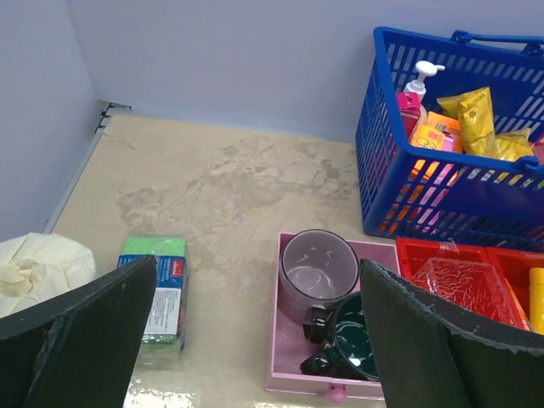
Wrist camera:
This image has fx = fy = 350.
depth of point (x=505, y=402): 0.057 m
extra depth of point (x=370, y=199) over point (x=61, y=283): 0.186 m
depth at point (x=264, y=62): 0.583 m
point (x=209, y=209) range from camera: 0.522 m
point (x=500, y=144) z-depth: 0.566 m
distance camera to point (x=426, y=217): 0.467 m
point (x=209, y=209) to point (x=426, y=217) dist: 0.309 m
3D dist point (x=61, y=283) to point (x=500, y=144): 0.644 m
